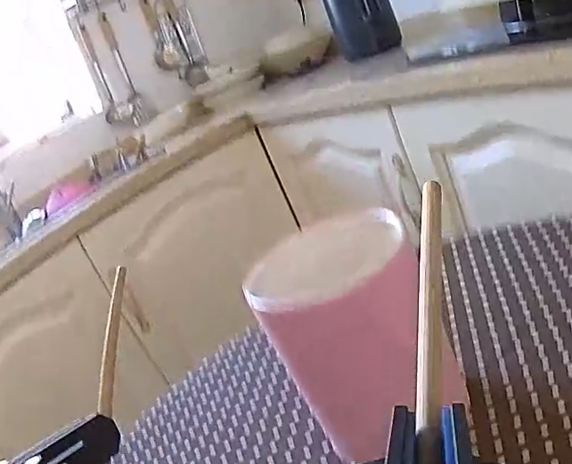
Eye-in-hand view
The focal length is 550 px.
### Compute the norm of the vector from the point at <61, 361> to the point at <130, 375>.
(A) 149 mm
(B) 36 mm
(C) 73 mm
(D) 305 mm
(A)

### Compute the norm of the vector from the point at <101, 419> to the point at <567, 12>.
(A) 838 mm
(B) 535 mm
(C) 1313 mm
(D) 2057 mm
(A)

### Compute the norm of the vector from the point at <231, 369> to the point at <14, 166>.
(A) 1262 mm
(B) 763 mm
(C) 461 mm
(A)

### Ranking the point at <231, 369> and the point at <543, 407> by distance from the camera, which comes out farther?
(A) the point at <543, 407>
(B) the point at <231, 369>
(B)

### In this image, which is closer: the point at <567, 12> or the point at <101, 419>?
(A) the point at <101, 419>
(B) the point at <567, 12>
(A)

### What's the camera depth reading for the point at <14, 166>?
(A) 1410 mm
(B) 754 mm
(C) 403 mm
(A)

